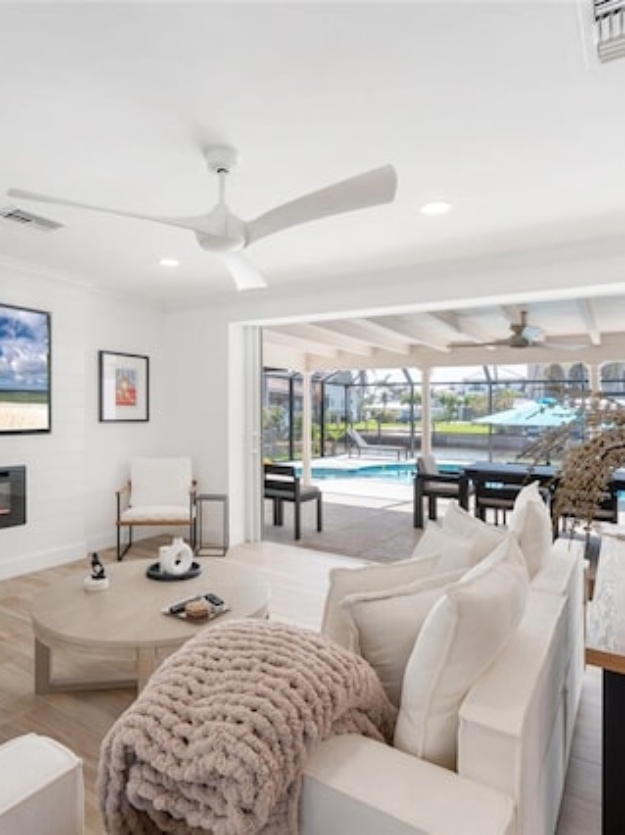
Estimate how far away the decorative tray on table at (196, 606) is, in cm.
231.1
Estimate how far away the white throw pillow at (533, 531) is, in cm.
195.9
